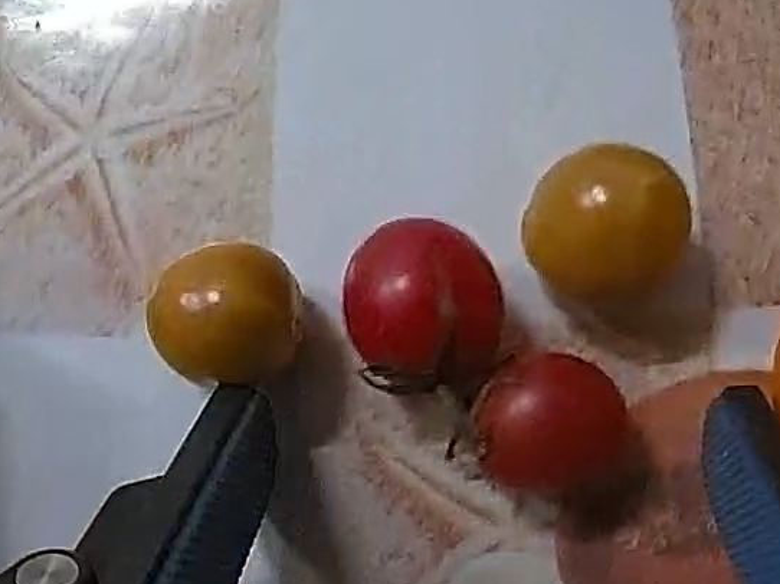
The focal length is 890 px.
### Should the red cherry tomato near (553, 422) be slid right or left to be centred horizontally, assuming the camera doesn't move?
left

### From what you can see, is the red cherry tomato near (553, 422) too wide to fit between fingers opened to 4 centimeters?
no

